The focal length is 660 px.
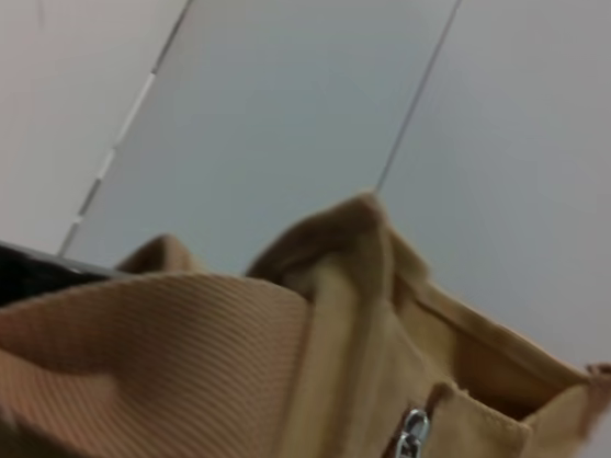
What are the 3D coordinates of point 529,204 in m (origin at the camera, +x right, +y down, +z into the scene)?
(0.203, -0.022, 0.599)

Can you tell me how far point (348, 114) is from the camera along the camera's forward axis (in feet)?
2.302

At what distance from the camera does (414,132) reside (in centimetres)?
66.5

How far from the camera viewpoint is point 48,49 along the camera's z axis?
745 mm

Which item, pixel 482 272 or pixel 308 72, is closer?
pixel 482 272

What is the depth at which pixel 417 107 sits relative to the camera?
0.675 metres

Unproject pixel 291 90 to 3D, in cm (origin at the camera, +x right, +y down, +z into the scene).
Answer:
(-1.6, -15.5, 74.5)

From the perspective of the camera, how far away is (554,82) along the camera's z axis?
2.057 ft

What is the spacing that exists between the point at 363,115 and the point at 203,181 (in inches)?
7.88

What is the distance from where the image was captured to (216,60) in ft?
2.671

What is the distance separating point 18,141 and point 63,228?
0.404 ft

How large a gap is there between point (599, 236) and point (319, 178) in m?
0.274

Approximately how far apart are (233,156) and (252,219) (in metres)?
0.087

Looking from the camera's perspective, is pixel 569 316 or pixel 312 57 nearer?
pixel 569 316

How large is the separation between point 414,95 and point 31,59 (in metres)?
0.412

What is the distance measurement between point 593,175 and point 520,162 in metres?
0.064

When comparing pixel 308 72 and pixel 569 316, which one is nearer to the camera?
pixel 569 316

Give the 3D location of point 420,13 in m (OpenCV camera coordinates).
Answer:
(0.122, -0.227, 0.705)

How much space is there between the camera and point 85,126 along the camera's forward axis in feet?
2.643

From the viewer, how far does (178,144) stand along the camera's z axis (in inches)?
31.39

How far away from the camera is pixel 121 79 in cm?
82.5
